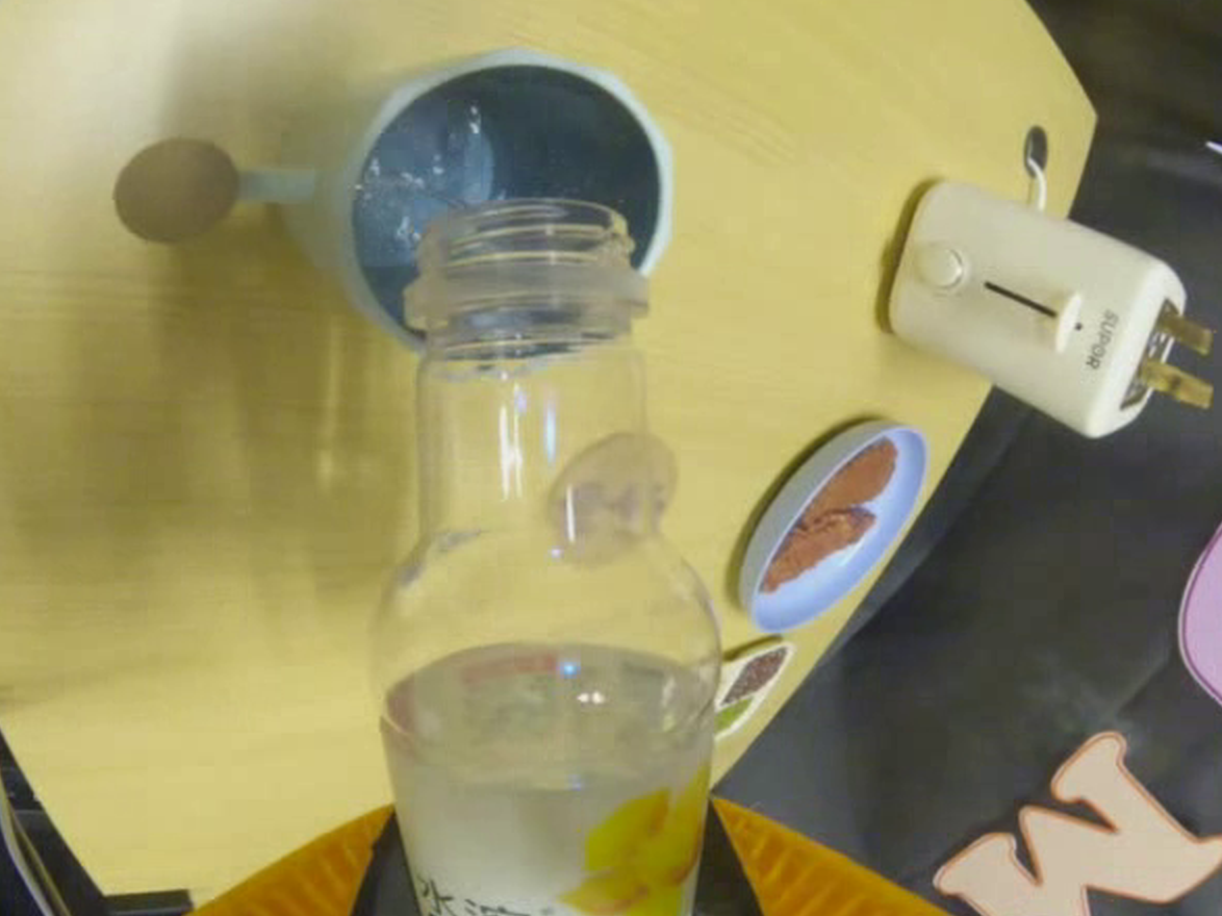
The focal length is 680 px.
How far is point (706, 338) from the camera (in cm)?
33.4
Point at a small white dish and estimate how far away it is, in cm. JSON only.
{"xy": [821, 586], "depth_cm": 55.9}
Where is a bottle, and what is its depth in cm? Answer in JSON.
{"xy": [542, 638], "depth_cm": 9.7}
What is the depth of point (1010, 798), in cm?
64.5
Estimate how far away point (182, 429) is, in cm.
22.4
